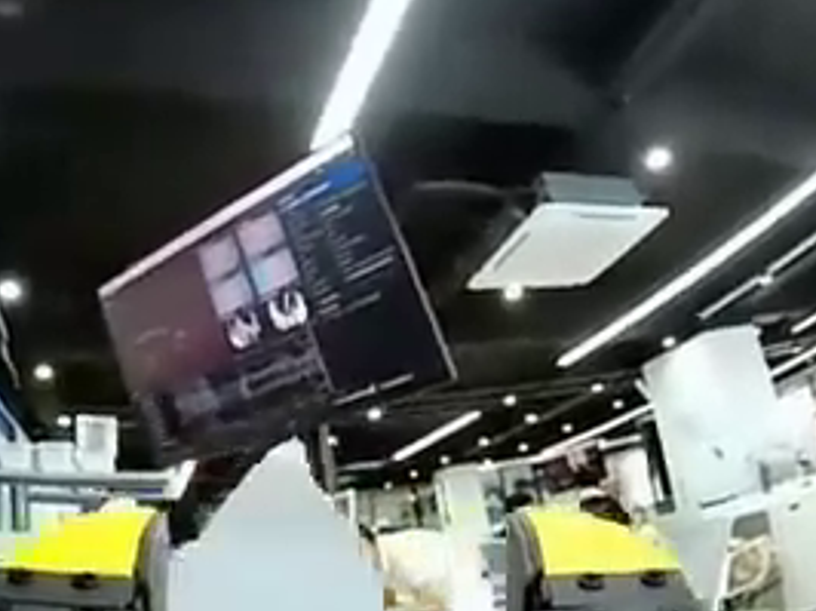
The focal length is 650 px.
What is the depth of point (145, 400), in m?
1.080
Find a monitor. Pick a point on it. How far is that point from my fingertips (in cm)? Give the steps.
Where the fingertips would meet: at (389, 491), depth: about 12.8 cm
Monitor: at (283, 311), depth: about 92.6 cm
Ahead = object depth - fingertip depth = 92.6 - 12.8 = 79.8 cm
Right of the fingertips: about -8.6 cm
Down from the fingertips: about 6.5 cm
Total distance = sqrt(ahead^2 + right^2 + down^2) = sqrt(79.8^2 + (-8.6)^2 + 6.5^2) = 80.5 cm
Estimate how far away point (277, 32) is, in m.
2.518
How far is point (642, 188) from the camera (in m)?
3.705
